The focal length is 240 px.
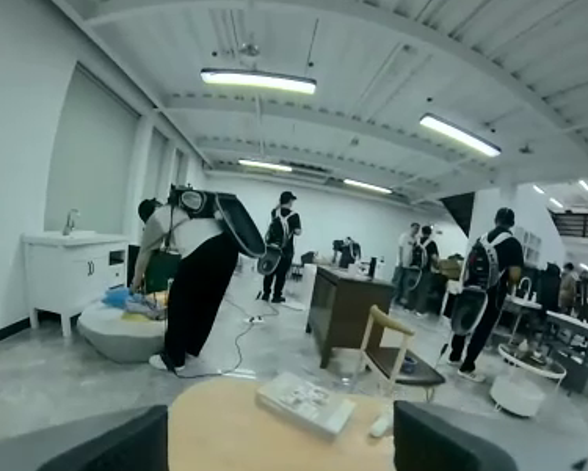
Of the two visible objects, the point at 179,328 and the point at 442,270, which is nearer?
the point at 179,328

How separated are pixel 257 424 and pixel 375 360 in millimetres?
812

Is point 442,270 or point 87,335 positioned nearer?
point 87,335

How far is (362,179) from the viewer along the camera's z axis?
512.4 cm

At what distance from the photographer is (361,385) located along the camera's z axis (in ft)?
4.977

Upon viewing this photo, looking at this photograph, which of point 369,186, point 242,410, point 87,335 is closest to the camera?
point 242,410

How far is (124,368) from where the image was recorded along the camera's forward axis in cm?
117.1

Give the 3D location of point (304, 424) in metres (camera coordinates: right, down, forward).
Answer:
(0.035, 0.494, 0.498)

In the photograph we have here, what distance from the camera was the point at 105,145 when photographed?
257.6 cm

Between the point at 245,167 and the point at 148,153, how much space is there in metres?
2.225

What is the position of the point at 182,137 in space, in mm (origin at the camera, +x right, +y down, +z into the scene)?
(-2106, -1979, 4361)

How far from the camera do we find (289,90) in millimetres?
2957

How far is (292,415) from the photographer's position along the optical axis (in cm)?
52.1

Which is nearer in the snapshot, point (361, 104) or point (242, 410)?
point (242, 410)

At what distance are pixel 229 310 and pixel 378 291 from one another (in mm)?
1854

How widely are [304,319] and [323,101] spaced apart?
2886 mm

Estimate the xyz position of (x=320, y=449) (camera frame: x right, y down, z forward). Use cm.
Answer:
(7.4, 51.9, 43.1)

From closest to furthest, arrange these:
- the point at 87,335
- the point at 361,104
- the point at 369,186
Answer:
the point at 87,335 → the point at 361,104 → the point at 369,186

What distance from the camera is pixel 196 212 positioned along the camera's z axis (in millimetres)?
1373

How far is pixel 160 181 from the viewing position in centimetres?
414.1

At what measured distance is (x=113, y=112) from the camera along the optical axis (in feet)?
8.504

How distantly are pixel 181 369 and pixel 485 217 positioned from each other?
5218mm

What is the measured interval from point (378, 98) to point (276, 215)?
2.038 meters
